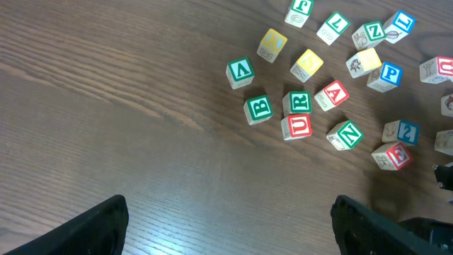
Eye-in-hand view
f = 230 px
Question: Estimate how far from the lens the block seen at (337,23) is. [cm] Answer in a sentence.
Answer: The z-distance from the camera to the block seen at (337,23) is 34.1 centimetres.

Question: Left or right of the gripper: the block seen at (337,23)? Answer in a sentence.
Answer: With respect to the fingers, the block seen at (337,23) is located on the right.

Question: To point directly at the block seen at (337,23), which way does the arm need to shift in the wrist camera view, upward or downward? Answer in a sentence.
Answer: In the wrist camera image, pointing straight at the block seen at (337,23) requires the gripper to move up.

